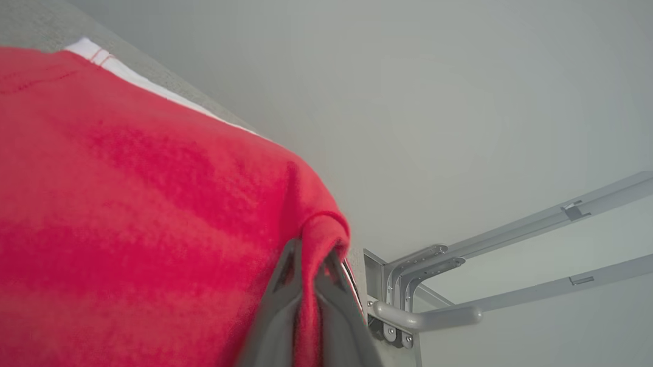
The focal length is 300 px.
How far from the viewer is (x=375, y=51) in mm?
410

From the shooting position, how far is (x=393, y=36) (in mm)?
394

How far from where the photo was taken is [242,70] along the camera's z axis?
0.448m

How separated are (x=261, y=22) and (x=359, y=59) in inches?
5.52

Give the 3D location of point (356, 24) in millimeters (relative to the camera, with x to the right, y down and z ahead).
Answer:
(38, -201, 388)

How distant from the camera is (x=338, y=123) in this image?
1.646 feet

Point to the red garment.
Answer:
(96, 219)

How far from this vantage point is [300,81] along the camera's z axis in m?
0.452

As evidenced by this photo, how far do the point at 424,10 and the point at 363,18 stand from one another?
0.071m

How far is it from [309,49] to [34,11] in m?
0.301

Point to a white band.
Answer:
(96, 54)

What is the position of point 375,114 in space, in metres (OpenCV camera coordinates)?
(0.077, -0.109, 0.486)

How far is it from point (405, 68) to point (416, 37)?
4.4cm

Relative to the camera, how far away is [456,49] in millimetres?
400

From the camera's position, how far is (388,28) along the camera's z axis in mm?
387

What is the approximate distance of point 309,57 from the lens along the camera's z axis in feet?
1.389
